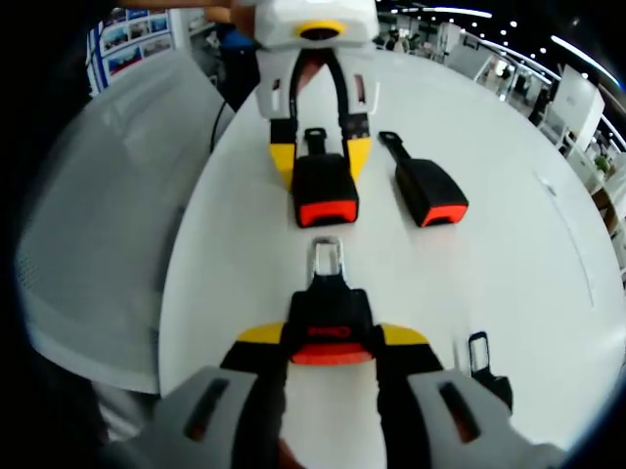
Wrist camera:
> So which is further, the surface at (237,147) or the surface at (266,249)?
The surface at (237,147).
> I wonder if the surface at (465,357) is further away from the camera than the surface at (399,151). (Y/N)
N.
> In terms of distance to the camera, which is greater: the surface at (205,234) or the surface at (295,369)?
The surface at (205,234).
